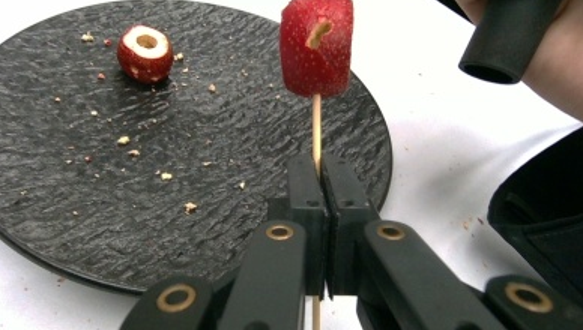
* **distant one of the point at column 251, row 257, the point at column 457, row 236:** point at column 457, row 236
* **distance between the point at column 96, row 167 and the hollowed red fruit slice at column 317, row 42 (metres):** 0.111
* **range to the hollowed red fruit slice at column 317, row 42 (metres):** 0.090
